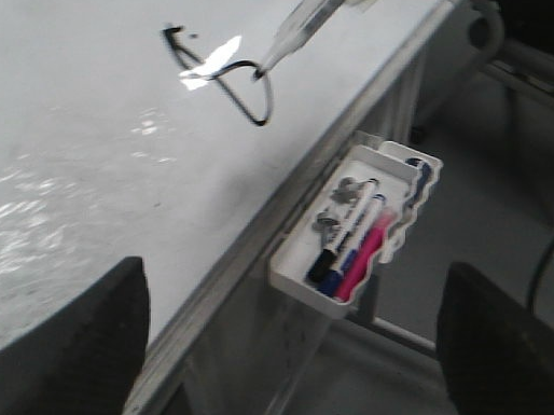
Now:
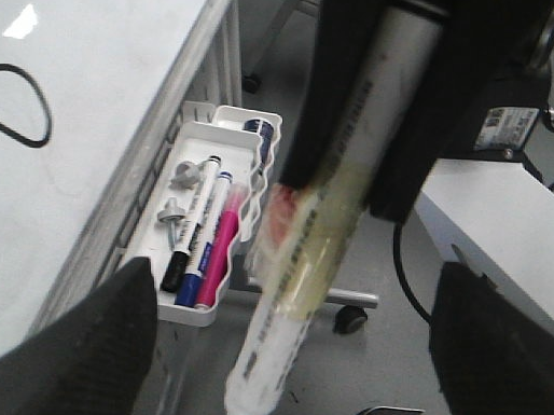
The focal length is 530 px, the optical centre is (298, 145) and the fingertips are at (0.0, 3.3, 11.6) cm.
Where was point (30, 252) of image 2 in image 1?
[237, 198]
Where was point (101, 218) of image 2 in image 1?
[287, 190]
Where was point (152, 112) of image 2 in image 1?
[339, 122]
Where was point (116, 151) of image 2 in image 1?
[307, 144]
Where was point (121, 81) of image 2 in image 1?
[322, 92]
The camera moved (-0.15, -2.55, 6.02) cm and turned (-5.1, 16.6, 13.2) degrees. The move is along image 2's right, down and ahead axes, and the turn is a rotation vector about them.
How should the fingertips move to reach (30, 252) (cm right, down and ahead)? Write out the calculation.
Same point in image 1: (237, 198)
Lens distortion: small
Without the rotation = (237, 198) rotated by (5.1, -16.6, -13.2) degrees = (83, 185)
Disparity in y = 185 − 252 = -67 px
Pixels from centre = 185 − 145 = 40 px
Depth = (focal length × move down − pixels from centre × move ahead) ÷ disparity = (530 × (-2.55) − 40 × 6.02) ÷ (-67) = (-1351.5 − 240.8) ÷ (-67) = -1592.3 ÷ (-67) = 23.8 cm
Right of the camera ≈ -11.8 cm
Down from the camera ≈ 4.7 cm
Offset = (right, down, depth) − fingertips = (-11.8, 4.7, 23.8) − (0.0, 3.3, 11.6) = (-11.8, 1.4, 12.2) cm
Between the fingers? no
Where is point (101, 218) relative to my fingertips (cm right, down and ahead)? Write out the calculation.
Same point in image 1: (287, 190)
Lens distortion: small
Without the rotation = (287, 190) rotated by (5.1, -16.6, -13.2) degrees = (135, 163)
Disparity in y = 163 − 218 = -55 px
Pixels from centre = 163 − 145 = 18 px
Depth = (focal length × move down − pixels from centre × move ahead) ÷ disparity = (530 × (-2.55) − 18 × 6.02) ÷ (-55) = (-1351.5 − 108.36) ÷ (-55) = -1459.86 ÷ (-55) = 26.5 cm
Right of the camera ≈ -9.7 cm
Down from the camera ≈ 3.6 cm
Offset = (right, down, depth) − fingertips = (-9.7, 3.6, 26.5) − (0.0, 3.3, 11.6) = (-9.7, 0.3, 14.9) cm
Between the fingers? no
